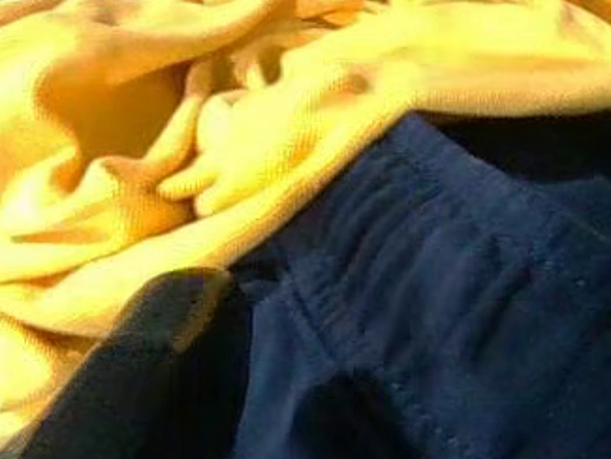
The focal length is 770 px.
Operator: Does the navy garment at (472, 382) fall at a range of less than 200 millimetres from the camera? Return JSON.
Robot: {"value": true}
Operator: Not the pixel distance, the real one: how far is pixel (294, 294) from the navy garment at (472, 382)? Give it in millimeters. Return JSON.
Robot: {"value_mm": 44}
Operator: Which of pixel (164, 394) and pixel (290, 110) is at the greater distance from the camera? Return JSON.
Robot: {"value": "pixel (290, 110)"}
